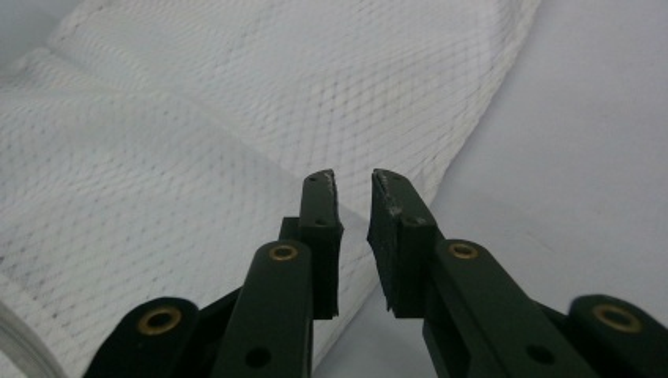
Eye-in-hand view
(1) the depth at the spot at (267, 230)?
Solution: I'd say 147 millimetres.
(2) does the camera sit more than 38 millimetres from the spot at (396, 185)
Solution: yes
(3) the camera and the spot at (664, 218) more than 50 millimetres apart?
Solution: yes
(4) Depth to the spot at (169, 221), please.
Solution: 162 millimetres from the camera.
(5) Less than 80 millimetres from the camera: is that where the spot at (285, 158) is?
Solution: no
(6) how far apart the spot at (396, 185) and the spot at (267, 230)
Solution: About 74 millimetres.
